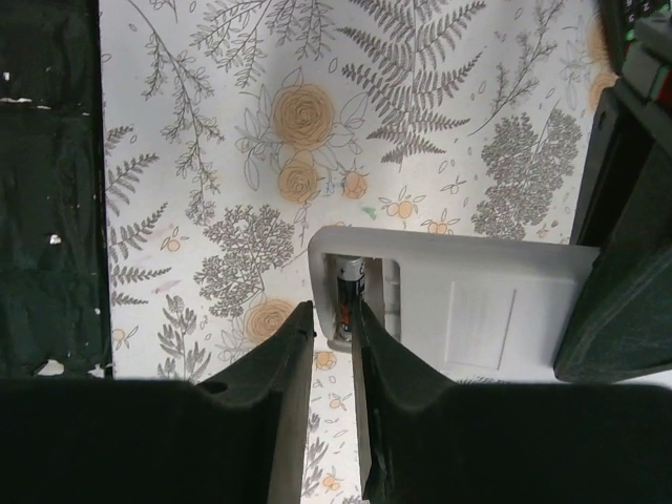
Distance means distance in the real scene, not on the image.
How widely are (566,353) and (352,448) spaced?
295 mm

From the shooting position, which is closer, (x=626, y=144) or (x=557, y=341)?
(x=626, y=144)

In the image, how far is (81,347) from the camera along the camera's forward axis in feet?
0.89

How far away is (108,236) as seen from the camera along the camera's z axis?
0.25 metres

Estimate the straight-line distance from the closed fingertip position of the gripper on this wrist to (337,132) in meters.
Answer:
0.15

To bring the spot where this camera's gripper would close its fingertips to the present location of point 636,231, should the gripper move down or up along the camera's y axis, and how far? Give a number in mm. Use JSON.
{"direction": "up", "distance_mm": 24}

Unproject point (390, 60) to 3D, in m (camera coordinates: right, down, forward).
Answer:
(0.034, -0.125, 0.261)

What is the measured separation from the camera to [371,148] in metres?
0.28

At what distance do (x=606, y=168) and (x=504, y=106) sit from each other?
0.682ft

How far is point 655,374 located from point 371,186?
0.20 m

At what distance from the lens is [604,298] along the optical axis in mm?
101

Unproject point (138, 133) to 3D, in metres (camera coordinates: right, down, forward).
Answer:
(-0.114, -0.070, 0.235)

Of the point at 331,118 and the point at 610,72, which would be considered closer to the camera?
the point at 331,118

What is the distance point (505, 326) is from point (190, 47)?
0.710ft

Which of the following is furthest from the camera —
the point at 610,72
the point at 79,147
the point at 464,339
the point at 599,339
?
the point at 610,72

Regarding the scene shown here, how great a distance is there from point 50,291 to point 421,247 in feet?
0.79

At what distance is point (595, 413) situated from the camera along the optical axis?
33 millimetres

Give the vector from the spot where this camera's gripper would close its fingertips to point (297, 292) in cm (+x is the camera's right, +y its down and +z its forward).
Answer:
(-2.7, 0.7, 15.1)

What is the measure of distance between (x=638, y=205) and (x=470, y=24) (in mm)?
231

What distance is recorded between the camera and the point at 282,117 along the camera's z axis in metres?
0.26

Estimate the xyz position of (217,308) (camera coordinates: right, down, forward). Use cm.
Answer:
(-8.3, 3.6, 28.7)

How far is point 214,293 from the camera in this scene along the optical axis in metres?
0.28

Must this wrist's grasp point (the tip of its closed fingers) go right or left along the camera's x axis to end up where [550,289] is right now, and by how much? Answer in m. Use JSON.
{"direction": "right", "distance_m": 0.062}

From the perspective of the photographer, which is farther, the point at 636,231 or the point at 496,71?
the point at 496,71

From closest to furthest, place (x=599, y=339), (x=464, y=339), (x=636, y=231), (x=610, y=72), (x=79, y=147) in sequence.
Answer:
(x=636, y=231) → (x=599, y=339) → (x=464, y=339) → (x=79, y=147) → (x=610, y=72)

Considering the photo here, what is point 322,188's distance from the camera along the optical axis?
10.96 inches

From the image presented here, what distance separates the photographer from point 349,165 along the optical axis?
0.911 ft
